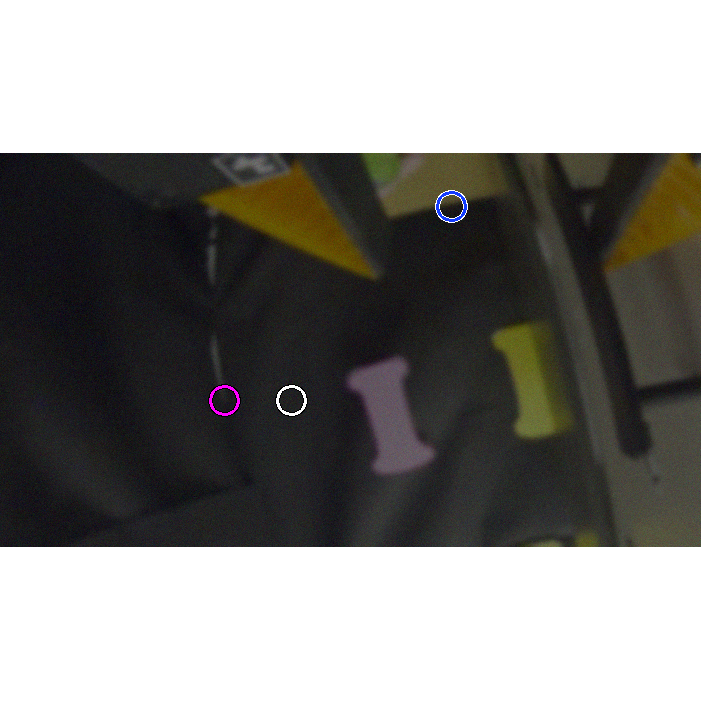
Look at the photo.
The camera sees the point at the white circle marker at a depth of 1.036 m.
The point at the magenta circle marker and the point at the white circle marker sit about 0.197 m from each other.
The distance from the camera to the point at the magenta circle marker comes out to 1.075 m.
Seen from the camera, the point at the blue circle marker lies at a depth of 0.994 m.
